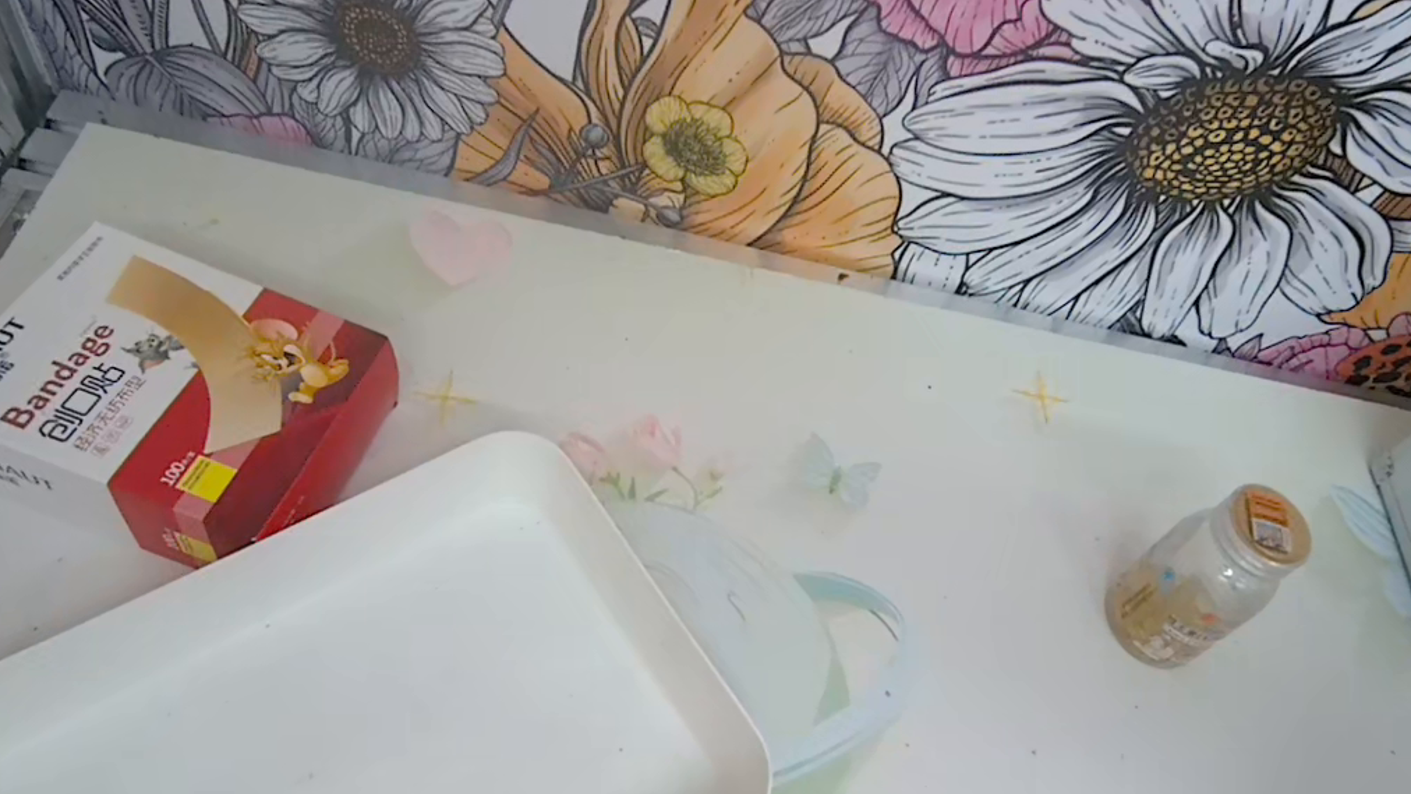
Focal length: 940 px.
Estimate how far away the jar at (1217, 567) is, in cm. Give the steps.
Real span: about 10.1 cm
Edges: (1125, 646), (1292, 504)
Apparent span = sqrt((1292 - 1125)^2 + (646 - 504)^2) = 219 px
Depth = focal length * real span / apparent span = 940 * 10.1 / 219 = 43.4 cm
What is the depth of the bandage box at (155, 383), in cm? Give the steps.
Real span: about 10.9 cm
Edges: (100, 527), (201, 264)
Apparent span = sqrt((201 - 100)^2 + (527 - 264)^2) = 282 px
Depth = focal length * real span / apparent span = 940 * 10.9 / 282 = 36.3 cm
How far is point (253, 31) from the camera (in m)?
0.49
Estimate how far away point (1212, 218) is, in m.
0.55
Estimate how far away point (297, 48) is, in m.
0.49
